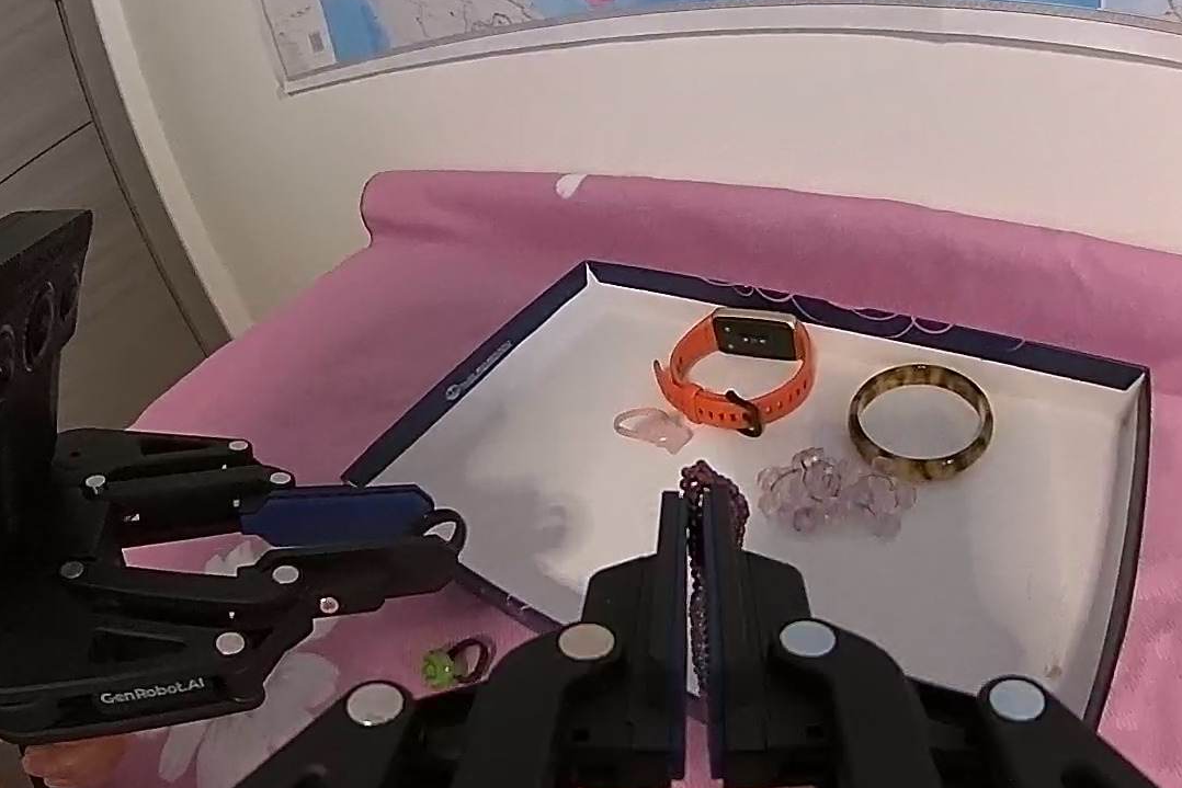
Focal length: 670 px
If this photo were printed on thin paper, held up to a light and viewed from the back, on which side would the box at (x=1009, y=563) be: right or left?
left
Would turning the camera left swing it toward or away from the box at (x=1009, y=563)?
away from
